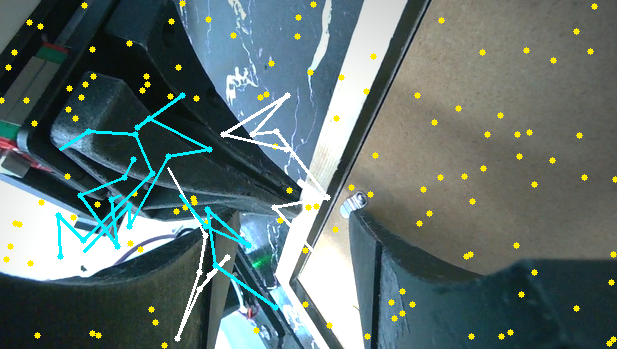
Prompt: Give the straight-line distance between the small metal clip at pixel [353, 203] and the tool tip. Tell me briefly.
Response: About 0.029 meters straight-line.

